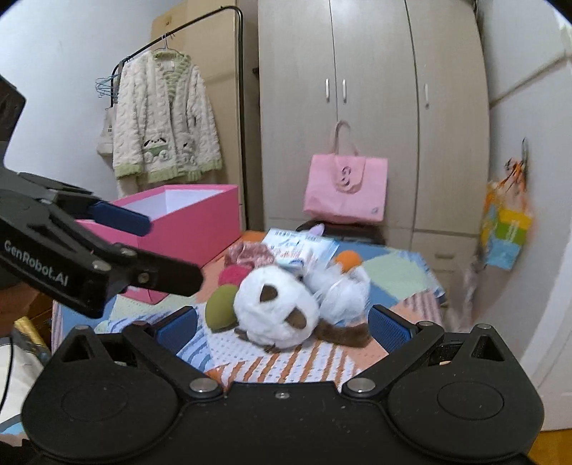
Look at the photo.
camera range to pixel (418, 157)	37.6 in.
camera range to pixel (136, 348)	2.6 in.
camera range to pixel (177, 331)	4.0 in.
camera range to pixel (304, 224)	44.1 in.
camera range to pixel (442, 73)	30.8 in.
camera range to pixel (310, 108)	40.3 in.
